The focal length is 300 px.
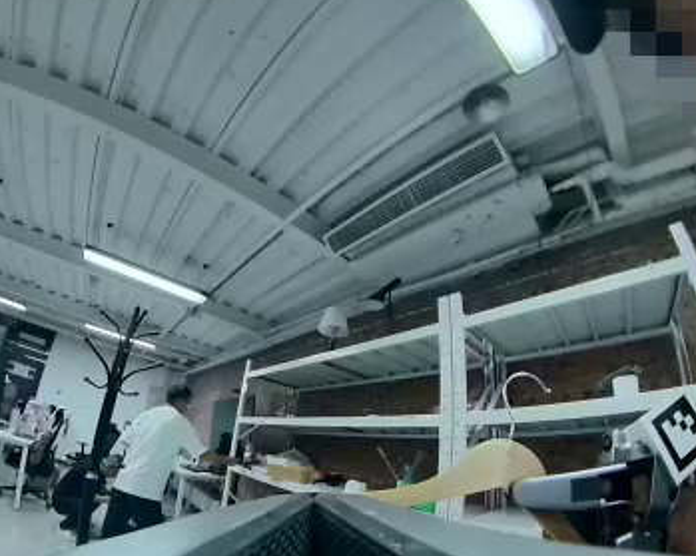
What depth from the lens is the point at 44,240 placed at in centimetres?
236.2

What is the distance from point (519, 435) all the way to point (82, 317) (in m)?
5.813

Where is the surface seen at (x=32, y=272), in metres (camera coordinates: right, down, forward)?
(-4.508, -0.384, 3.071)

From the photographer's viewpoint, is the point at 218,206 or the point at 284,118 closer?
the point at 284,118

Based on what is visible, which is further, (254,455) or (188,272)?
(188,272)

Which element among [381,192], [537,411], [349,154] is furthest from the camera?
[381,192]

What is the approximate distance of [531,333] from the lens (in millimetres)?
1391

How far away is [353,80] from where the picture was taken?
1501 millimetres

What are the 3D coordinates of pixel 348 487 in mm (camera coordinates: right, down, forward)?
(30, 1129, 1383)

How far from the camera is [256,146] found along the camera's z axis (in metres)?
1.846

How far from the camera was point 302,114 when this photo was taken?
5.477 feet

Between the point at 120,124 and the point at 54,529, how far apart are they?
347.0cm

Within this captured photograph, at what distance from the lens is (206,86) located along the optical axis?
4.883 ft

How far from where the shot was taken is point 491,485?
8.24 inches

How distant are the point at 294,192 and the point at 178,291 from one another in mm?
1492

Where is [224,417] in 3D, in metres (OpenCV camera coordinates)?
(-1.447, 1.611, 3.064)

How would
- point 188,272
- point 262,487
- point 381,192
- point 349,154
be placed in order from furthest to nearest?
point 188,272 → point 262,487 → point 381,192 → point 349,154

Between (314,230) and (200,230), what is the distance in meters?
1.059

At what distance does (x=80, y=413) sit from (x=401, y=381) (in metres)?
6.113

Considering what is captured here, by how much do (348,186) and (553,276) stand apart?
4.723 feet

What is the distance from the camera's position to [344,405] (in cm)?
242.7

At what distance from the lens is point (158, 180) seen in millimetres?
2015

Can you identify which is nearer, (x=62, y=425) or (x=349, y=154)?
(x=349, y=154)
